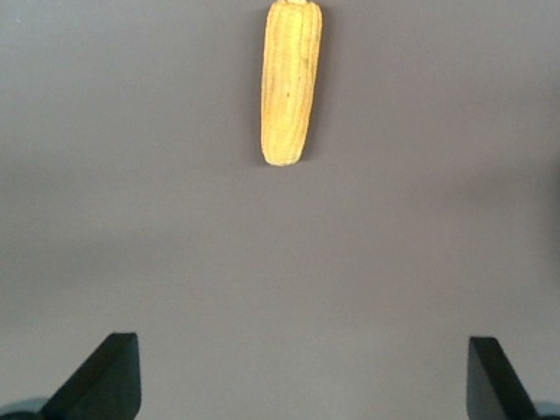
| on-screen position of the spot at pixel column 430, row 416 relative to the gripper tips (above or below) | below |
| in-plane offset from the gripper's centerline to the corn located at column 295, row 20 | left: 0.030 m, up: 0.131 m |
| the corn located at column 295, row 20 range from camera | 0.491 m |
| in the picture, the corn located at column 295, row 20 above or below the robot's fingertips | above |
